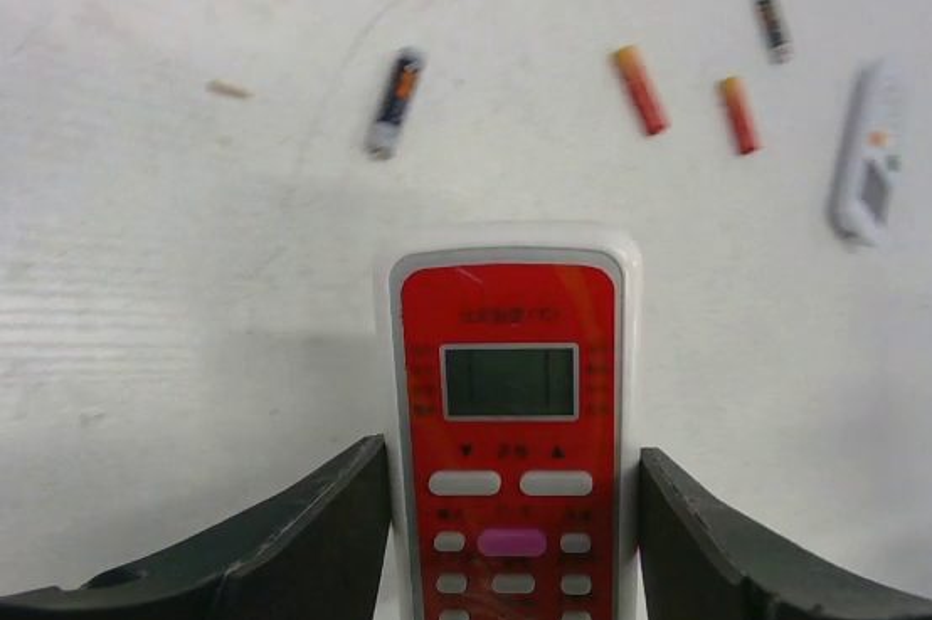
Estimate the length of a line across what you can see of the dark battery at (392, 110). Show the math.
True span ≈ 4.2 cm
Opposite edges: (377, 156), (413, 50)
Span in the image = √((413 − 377)² + (156 − 50)²) = 112 px
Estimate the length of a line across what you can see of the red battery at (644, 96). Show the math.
True span ≈ 4.2 cm
Opposite edges: (623, 49), (660, 132)
Span in the image = √((660 − 623)² + (132 − 49)²) = 91 px
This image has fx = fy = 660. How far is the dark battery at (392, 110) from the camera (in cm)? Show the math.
Distance = focal length × true span / span in the image = 660 × 4.2 / 112 = 24.8 cm
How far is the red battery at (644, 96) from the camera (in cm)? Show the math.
Distance = focal length × true span / span in the image = 660 × 4.2 / 91 = 30.5 cm
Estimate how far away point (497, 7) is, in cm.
27.7
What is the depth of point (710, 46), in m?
0.368
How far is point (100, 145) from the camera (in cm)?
18.6
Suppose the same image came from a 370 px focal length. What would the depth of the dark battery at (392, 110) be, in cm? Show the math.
Distance = focal length × true span / span in the image = 370 × 4.2 / 112 = 13.9 cm
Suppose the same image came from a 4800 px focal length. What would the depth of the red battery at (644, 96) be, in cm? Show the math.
Distance = focal length × true span / span in the image = 4800 × 4.2 / 91 = 221.5 cm
